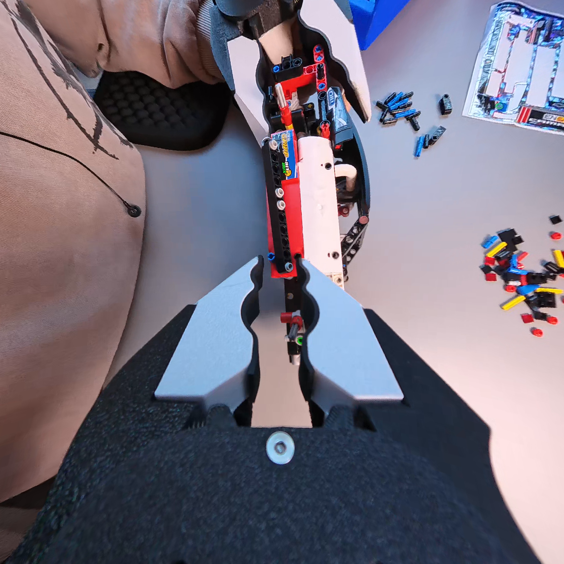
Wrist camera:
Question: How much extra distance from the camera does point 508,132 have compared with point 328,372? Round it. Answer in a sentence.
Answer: The distance from the camera to point 508,132 exceeds that to point 328,372 by 0.21 m.

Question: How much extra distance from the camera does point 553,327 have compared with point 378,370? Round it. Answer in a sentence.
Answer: The distance from the camera to point 553,327 exceeds that to point 378,370 by 0.17 m.

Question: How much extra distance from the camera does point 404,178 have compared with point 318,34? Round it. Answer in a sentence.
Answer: The distance from the camera to point 404,178 exceeds that to point 318,34 by 0.10 m.

